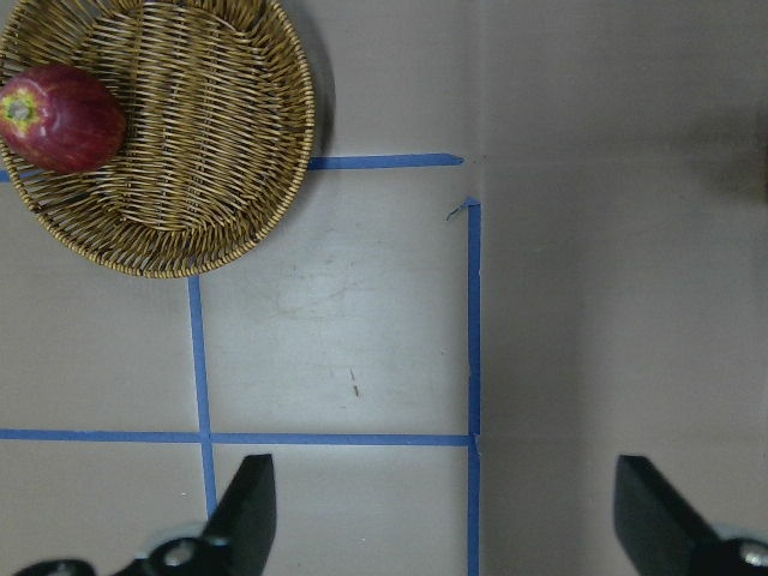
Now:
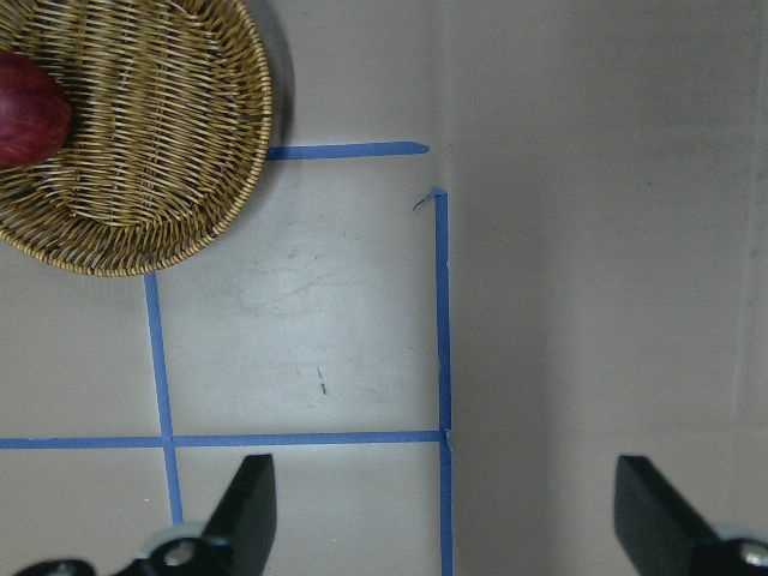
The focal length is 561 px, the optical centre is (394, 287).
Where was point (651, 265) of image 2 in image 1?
[681, 277]
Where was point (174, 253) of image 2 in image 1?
[218, 257]
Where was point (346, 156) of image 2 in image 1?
[383, 167]
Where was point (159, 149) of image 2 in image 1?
[205, 158]
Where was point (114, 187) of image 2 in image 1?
[163, 194]
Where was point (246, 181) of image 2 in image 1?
[288, 190]
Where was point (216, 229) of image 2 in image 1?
[259, 235]
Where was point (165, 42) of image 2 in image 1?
[214, 57]
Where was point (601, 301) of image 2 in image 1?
[631, 312]
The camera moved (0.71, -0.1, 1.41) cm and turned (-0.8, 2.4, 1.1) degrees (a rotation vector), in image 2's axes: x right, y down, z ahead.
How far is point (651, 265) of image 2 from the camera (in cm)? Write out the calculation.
In image 1: (681, 277)
Lens distortion: small
With the camera's turn undone = (681, 277) rotated by (0.8, -2.4, -1.1) degrees = (652, 264)
Disparity in x = 652 - 651 = 1 px, too small to triangulate
Depth by eye ~ 43.6 cm
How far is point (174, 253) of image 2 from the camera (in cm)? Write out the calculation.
In image 1: (218, 257)
Lens distortion: small
With the camera's turn undone = (218, 257) rotated by (0.8, -2.4, -1.1) degrees = (191, 252)
Disparity in x = 191 - 174 = 17 px
Pixels from centre = 191 - 394 = -203 px
Depth = (focal length * move right - pixels from centre * move ahead) / disparity = (561 * 0.71 - (-203) * 1.41) / 17 = (398.31 - (-286.23)) / 17 = 684.54 / 17 = 40.3 cm
